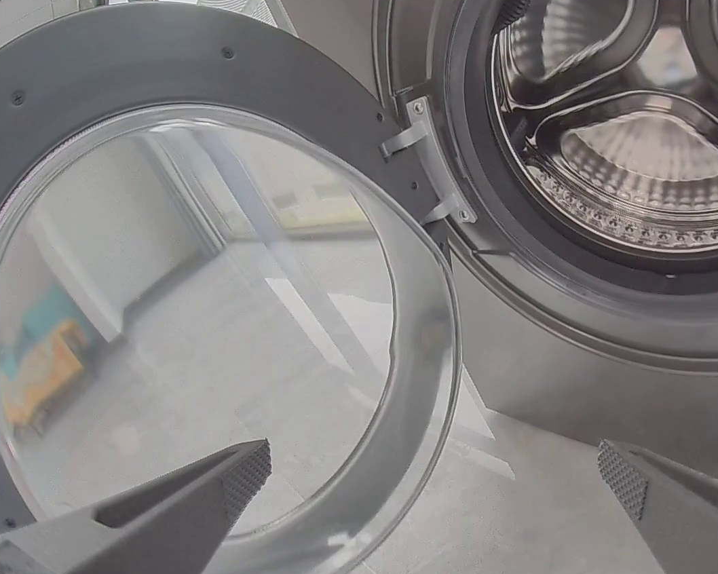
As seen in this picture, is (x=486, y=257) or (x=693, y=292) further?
(x=486, y=257)

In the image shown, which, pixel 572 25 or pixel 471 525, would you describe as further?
pixel 471 525

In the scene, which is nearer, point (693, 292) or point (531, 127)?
point (693, 292)

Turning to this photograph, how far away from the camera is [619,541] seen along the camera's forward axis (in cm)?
31.3

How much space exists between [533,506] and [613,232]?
0.40m

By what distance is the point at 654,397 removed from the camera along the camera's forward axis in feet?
0.93

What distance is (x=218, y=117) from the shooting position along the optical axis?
0.619 feet

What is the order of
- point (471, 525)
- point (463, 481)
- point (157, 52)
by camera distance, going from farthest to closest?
point (463, 481), point (471, 525), point (157, 52)

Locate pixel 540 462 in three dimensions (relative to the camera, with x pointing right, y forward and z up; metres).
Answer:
(0.270, 0.467, -0.279)

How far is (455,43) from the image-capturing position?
217 millimetres

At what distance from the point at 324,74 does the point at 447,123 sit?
0.358 feet

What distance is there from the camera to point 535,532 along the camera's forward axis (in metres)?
0.39

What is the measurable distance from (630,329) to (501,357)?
195 millimetres

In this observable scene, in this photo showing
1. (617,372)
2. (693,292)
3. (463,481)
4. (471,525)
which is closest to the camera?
(693,292)

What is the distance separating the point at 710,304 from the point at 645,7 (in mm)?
366

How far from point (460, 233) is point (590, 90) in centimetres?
31.0

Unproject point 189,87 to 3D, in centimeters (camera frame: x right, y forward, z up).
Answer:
(-10.0, 17.7, 11.0)

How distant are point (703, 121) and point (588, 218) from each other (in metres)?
0.24

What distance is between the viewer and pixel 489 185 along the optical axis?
0.28 m

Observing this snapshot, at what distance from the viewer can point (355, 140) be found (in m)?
0.26

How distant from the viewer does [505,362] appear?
1.440ft

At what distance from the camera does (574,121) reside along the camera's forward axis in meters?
0.42

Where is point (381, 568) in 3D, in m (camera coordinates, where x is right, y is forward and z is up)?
(0.017, 0.465, -0.438)
